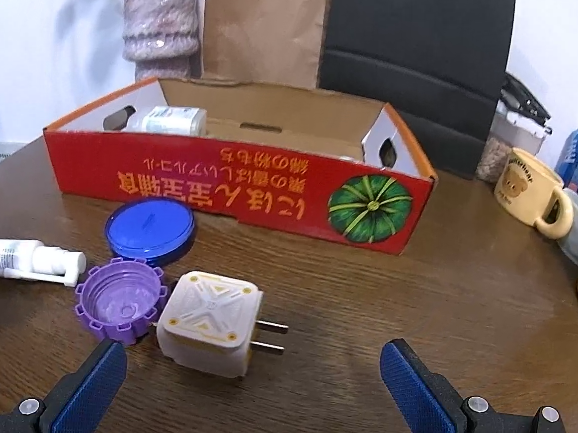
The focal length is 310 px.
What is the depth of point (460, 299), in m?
0.19
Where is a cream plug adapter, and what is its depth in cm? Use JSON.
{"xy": [212, 328], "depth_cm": 12.9}
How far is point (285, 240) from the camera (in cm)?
22.6
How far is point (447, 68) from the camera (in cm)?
28.5
